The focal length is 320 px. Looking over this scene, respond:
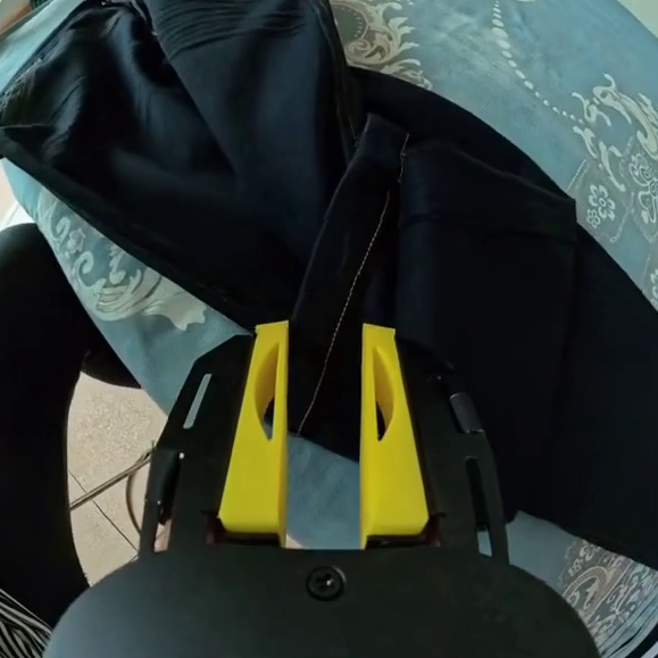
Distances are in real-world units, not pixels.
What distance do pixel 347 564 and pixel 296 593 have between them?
10 millimetres

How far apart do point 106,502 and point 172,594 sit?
123.5 centimetres

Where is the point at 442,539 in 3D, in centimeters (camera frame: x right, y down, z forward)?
(2.4, 4.3, 5.5)

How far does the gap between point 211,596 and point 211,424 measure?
0.144 ft

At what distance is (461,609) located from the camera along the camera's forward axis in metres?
0.039

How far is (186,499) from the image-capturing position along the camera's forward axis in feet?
0.201

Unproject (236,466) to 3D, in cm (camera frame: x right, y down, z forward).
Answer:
(-2.2, 3.2, 6.9)

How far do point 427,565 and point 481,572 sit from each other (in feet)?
0.035

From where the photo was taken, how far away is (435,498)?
6.4 centimetres

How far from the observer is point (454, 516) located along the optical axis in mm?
60

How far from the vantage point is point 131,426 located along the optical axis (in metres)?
0.871

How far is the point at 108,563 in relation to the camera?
32.84 inches

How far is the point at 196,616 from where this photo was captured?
0.120 feet

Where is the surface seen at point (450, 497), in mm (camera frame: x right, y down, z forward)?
(28, 38, 64)

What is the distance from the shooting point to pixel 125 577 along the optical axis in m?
0.040

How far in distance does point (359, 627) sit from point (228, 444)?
0.166 ft

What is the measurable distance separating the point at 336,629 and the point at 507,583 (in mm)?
32

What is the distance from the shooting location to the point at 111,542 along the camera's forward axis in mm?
842
